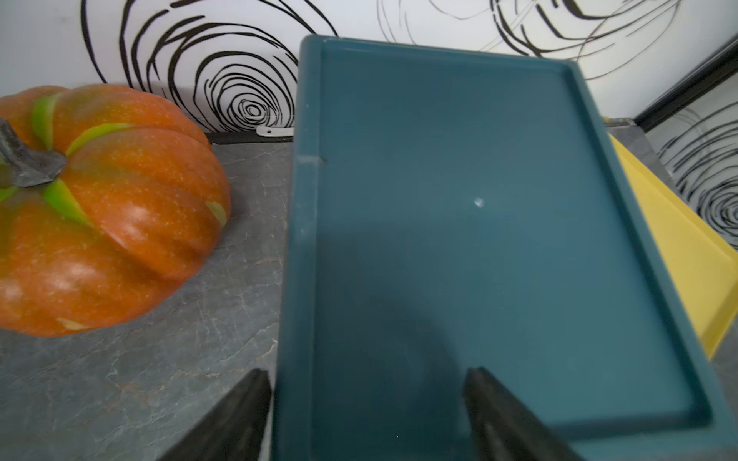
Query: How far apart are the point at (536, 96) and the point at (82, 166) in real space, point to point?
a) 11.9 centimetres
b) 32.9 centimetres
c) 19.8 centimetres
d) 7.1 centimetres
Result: b)
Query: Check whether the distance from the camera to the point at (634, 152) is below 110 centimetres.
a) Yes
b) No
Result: a)
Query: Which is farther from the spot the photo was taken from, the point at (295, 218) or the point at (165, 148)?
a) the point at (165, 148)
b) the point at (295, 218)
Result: a)
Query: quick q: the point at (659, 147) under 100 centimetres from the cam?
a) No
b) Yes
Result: b)
